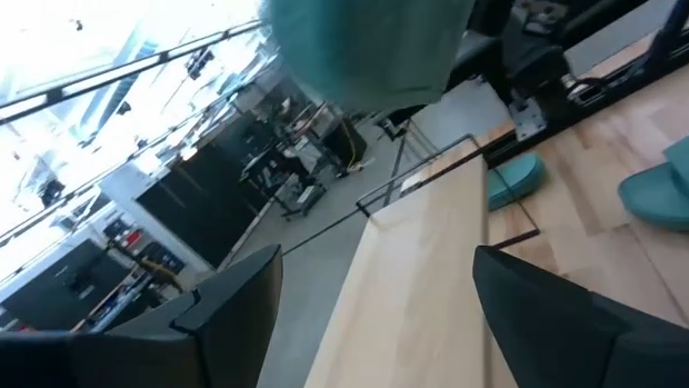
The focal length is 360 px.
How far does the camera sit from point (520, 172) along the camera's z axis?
597mm

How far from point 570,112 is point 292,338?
2.38m

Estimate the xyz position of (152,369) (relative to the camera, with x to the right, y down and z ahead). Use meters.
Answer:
(-0.025, 0.023, 0.047)

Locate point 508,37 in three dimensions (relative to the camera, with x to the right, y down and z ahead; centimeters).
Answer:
(28.9, -27.7, 63.3)

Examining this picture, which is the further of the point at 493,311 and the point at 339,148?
the point at 339,148

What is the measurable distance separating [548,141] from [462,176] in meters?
0.27

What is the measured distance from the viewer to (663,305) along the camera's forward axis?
33.0 centimetres

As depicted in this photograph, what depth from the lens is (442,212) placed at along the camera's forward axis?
474mm

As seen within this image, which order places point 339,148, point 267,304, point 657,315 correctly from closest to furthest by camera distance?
1. point 267,304
2. point 657,315
3. point 339,148

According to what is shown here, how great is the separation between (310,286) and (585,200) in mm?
2618

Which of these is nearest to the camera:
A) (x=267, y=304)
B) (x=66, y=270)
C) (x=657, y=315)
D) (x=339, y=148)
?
(x=267, y=304)

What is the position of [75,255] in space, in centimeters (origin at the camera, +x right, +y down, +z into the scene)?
(-200.9, 45.6, 266.3)

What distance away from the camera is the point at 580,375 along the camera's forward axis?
64 mm

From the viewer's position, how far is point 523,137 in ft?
2.29

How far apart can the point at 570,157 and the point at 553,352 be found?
2.047ft

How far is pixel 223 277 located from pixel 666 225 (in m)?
0.48

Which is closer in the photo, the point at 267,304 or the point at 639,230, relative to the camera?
the point at 267,304

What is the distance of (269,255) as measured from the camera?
9.6 cm

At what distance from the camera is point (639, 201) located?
42.5 centimetres

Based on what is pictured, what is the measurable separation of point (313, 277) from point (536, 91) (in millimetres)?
2595

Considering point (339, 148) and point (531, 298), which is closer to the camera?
point (531, 298)

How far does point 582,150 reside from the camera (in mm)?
581

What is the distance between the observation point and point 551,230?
496 millimetres
